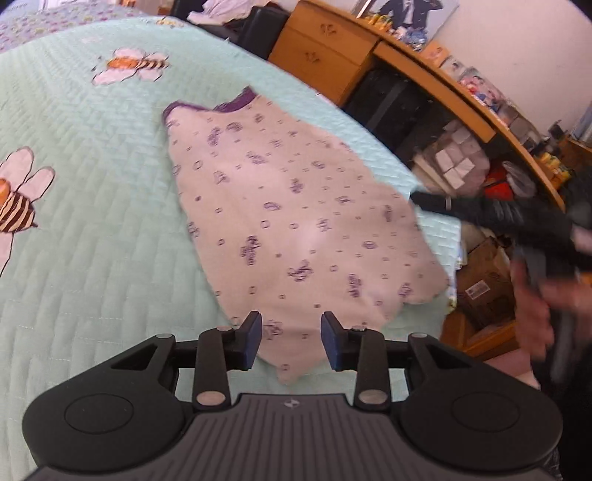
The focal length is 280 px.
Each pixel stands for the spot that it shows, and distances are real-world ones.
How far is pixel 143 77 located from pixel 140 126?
14.2cm

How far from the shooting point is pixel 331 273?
0.665 ft

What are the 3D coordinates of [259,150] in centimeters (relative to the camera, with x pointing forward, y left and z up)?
(25.4, 3.2, 9.8)

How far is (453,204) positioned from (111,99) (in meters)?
0.364

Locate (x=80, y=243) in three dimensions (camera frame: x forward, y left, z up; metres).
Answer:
(0.143, 0.139, 0.005)

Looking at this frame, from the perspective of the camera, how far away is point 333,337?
104 millimetres

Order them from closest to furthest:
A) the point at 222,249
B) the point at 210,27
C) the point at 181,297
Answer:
the point at 181,297, the point at 222,249, the point at 210,27

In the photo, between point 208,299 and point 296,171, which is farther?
point 296,171

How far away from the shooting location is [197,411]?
2.14 inches

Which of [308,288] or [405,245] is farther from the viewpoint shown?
[405,245]

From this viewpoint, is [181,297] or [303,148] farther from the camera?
[303,148]

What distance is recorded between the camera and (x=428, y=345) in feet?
0.269

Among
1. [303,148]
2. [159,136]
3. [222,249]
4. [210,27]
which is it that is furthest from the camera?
[210,27]

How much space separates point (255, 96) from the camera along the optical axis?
0.983 ft

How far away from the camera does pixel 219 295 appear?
0.552 ft

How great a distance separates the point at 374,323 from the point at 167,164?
0.216 meters

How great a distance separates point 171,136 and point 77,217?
119 millimetres

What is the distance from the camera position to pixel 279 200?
225 millimetres

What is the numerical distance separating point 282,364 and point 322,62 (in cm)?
116.1

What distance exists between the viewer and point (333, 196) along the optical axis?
25.5cm

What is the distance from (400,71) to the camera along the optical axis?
2.646 ft

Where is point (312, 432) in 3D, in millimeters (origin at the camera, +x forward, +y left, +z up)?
(48, -4, -38)

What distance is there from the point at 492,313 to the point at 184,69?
1314 millimetres
